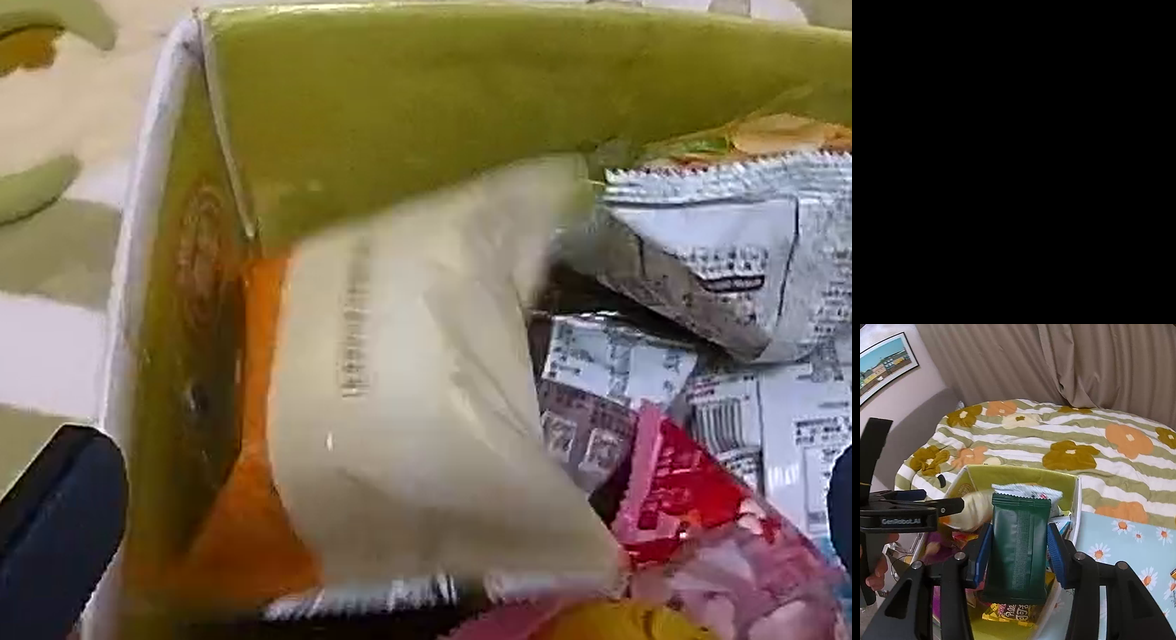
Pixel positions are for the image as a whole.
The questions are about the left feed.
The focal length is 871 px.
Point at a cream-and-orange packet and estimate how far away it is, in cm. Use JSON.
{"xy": [413, 421], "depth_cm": 17.5}
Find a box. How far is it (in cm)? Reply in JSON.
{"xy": [597, 68], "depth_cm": 23.9}
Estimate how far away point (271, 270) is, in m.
0.207
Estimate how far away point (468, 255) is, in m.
0.194
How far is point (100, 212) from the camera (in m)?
0.513
